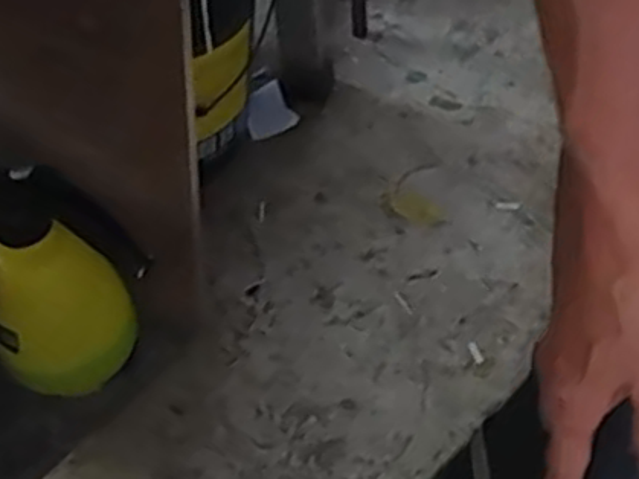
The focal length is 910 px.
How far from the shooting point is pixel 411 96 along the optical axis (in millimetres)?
1218

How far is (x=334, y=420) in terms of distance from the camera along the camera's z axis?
88.8 centimetres

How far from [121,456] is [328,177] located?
432 millimetres

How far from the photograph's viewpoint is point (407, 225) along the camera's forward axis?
1056 millimetres

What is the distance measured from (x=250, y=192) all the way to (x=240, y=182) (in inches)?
0.81

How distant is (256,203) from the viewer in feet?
3.605

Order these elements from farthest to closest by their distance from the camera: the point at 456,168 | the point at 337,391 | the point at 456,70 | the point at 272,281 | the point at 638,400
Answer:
the point at 456,70 → the point at 456,168 → the point at 272,281 → the point at 337,391 → the point at 638,400

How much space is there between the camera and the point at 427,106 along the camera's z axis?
1204mm

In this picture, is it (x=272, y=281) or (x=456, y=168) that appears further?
(x=456, y=168)

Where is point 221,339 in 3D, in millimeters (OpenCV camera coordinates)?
(-103, 105, 955)

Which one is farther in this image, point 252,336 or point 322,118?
point 322,118

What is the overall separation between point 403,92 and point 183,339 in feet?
1.591

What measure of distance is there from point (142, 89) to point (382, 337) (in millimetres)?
356

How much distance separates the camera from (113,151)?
81.7cm

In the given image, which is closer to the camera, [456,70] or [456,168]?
[456,168]

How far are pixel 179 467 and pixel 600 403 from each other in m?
0.512

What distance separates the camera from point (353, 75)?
4.148 feet

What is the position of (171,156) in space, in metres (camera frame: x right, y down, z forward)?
(-0.136, -0.077, 0.834)

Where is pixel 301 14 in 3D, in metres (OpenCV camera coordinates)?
(-0.022, -0.271, 1.097)

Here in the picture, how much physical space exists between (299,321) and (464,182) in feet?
0.918

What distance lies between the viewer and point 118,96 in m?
0.815

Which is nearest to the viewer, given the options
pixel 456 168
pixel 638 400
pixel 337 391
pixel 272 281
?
pixel 638 400

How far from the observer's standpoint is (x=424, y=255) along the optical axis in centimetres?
102.4
